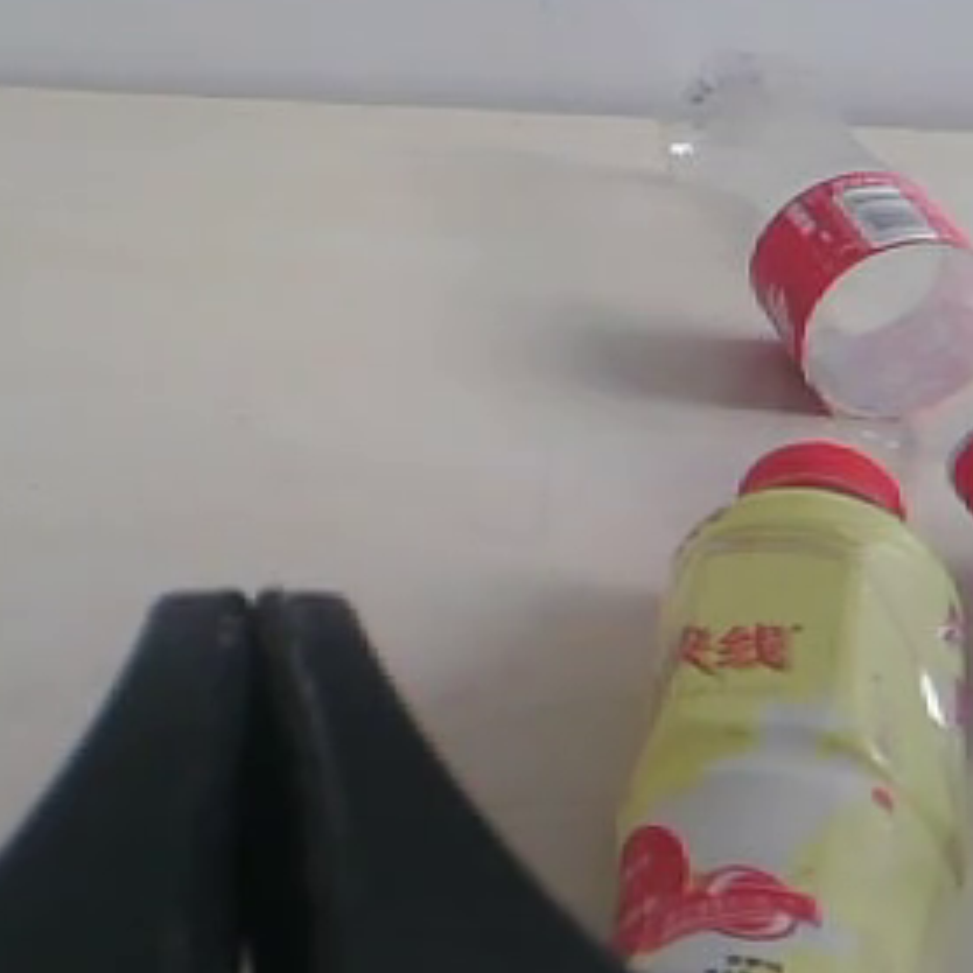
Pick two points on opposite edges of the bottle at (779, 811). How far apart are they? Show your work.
Physical size ≈ 6.3 cm
Opposite edges: (622, 813), (962, 809)
Size in pixels = sqrt((962 - 622)^2 + (813 - 809)^2) = 340 px
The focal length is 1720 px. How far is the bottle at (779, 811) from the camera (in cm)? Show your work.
Depth = focal length * physical size / size in pixels = 1720 * 6.3 / 340 = 31.9 cm
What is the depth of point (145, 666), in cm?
10.2
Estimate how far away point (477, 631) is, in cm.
42.9
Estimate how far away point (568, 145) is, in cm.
68.9
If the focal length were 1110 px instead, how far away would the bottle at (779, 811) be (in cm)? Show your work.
Depth = focal length * physical size / size in pixels = 1110 * 6.3 / 340 = 20.6 cm
